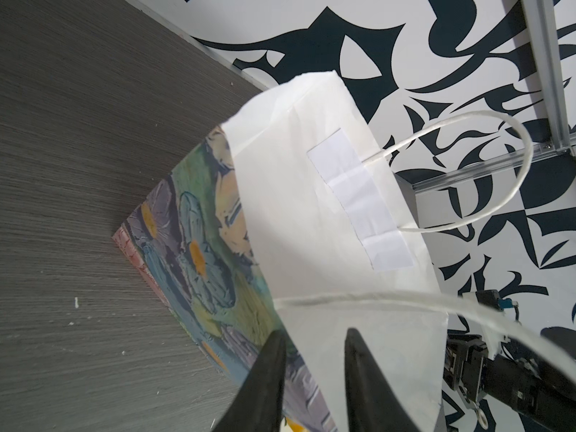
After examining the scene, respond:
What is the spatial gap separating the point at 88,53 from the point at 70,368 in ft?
1.099

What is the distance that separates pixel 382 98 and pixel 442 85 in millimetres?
125

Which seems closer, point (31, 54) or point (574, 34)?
point (31, 54)

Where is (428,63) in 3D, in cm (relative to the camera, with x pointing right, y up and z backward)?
(28.1, 28.4, -44.9)

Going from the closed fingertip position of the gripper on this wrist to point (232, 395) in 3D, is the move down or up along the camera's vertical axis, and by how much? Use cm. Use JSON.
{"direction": "down", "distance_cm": 17.9}

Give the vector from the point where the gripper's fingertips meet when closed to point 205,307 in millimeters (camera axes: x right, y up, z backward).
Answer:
(-59, -5, -64)

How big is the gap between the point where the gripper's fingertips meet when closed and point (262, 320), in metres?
0.022

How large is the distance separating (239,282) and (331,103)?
0.142m

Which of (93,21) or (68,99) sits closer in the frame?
(68,99)

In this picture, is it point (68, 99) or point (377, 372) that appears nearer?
point (377, 372)

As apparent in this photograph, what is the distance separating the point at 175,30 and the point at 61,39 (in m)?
0.163

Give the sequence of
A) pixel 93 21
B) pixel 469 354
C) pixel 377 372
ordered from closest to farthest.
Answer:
pixel 377 372
pixel 93 21
pixel 469 354

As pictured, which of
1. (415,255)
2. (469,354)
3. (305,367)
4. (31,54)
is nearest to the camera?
(305,367)

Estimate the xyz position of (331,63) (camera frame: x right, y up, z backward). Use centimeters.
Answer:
(8.7, 28.5, -46.8)

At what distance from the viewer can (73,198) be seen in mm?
281

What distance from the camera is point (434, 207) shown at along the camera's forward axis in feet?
2.843

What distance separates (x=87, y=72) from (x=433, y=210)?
38.62 inches

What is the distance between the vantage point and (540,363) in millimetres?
292

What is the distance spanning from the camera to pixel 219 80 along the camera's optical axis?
43.0 centimetres

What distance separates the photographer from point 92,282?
10.90 inches

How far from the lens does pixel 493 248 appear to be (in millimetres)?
703

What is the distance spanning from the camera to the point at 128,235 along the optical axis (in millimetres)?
244

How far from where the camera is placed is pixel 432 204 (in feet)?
2.866

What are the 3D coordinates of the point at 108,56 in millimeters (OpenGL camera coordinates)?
(-232, 194, -329)

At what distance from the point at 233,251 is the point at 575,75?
750mm

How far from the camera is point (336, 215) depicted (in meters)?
0.241

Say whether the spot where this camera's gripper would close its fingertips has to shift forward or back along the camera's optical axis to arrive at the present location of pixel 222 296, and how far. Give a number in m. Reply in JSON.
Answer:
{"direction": "forward", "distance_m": 0.034}
